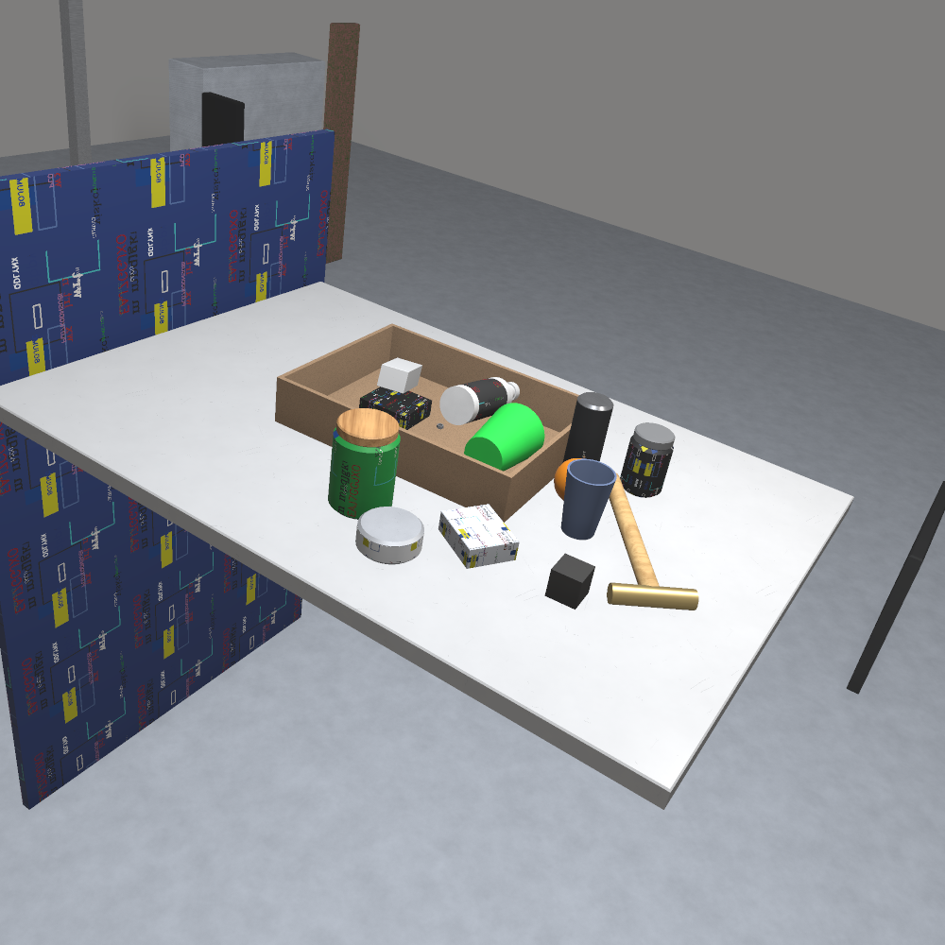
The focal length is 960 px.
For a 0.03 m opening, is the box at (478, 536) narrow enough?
No
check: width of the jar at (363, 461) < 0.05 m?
No
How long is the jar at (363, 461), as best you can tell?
Looks like 0.14 m.
